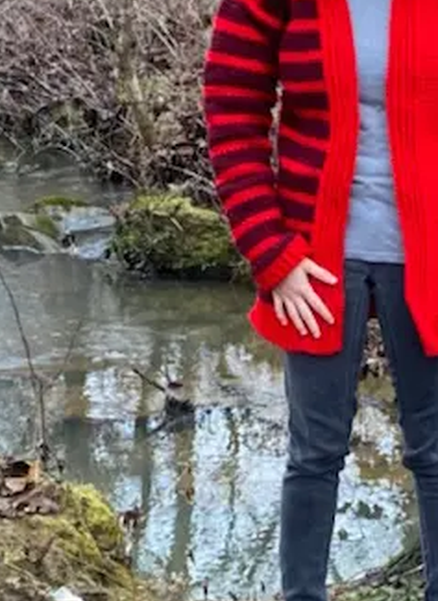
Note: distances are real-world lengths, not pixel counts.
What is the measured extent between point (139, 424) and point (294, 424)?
406cm

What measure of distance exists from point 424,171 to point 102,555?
236 cm

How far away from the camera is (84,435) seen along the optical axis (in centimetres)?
671

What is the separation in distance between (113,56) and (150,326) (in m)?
3.26

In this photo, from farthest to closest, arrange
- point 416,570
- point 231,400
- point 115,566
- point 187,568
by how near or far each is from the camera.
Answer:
point 231,400, point 187,568, point 115,566, point 416,570

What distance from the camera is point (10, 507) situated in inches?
175

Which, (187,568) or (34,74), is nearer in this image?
(187,568)

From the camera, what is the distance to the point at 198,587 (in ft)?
17.0

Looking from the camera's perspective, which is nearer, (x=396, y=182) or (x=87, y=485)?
(x=396, y=182)

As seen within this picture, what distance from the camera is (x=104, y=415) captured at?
696cm

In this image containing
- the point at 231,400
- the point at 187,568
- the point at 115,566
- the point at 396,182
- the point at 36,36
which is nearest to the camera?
the point at 396,182

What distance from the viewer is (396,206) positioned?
264 cm

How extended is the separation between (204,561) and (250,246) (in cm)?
303

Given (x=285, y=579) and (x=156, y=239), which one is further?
(x=156, y=239)

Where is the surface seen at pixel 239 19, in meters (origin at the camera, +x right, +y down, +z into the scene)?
(0.04, -0.60, 2.65)

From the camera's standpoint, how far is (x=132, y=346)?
26.5ft

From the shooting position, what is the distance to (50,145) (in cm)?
1262

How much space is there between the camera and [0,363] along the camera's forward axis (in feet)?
25.2

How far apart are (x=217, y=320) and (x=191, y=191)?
1962mm

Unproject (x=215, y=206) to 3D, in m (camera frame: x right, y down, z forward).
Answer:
(-0.03, -0.75, 10.00)

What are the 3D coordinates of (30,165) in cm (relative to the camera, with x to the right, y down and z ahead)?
(-191, -137, 1276)

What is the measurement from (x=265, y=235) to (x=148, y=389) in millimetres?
4700

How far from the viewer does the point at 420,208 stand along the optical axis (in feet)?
8.63
